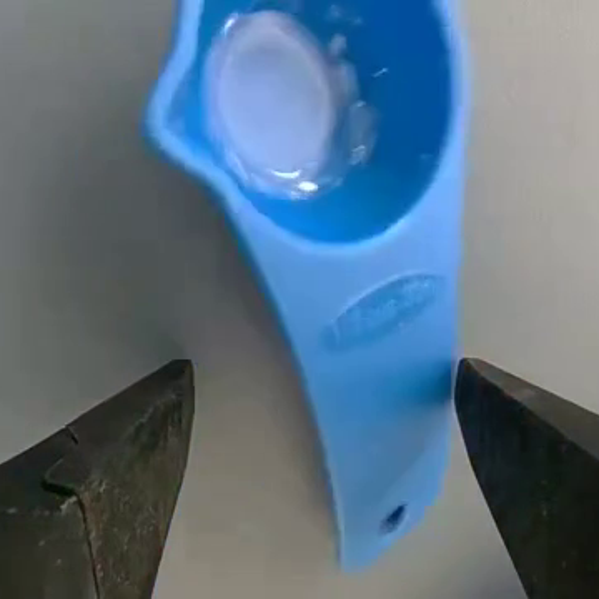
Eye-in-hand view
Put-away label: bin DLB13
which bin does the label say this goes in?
DLB13
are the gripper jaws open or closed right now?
open
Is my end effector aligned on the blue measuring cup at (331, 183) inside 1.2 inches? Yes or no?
no
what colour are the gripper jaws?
They're black, or a very dark grey.
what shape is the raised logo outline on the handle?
an oval
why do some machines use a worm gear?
It gives a big speed reduction in a compact space and often resists being back-driven.
